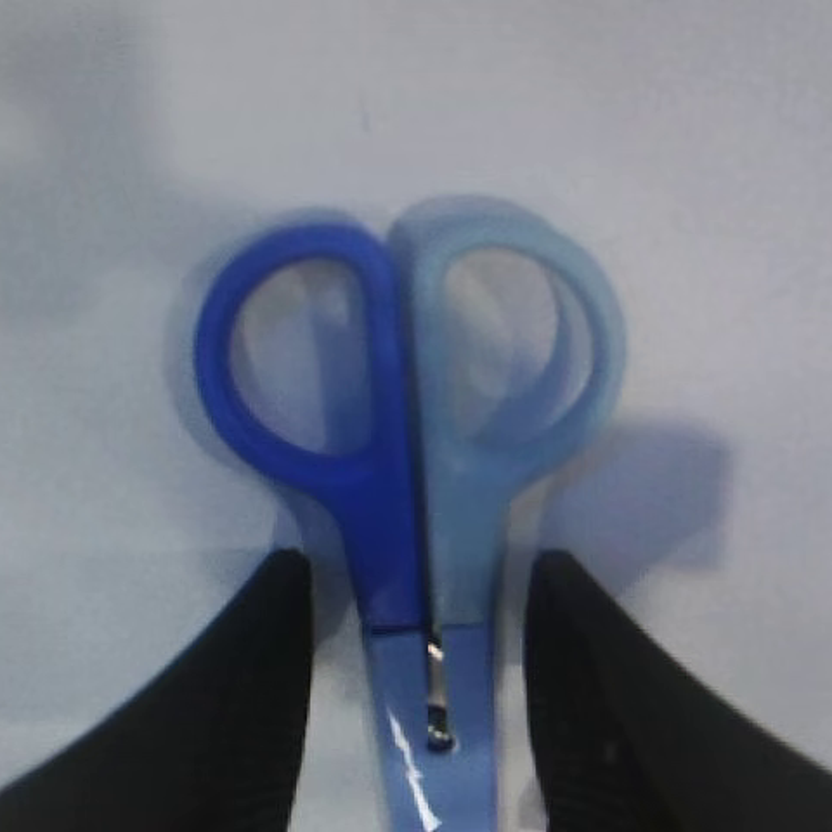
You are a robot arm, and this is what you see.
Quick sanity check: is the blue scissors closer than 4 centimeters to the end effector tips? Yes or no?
Yes.
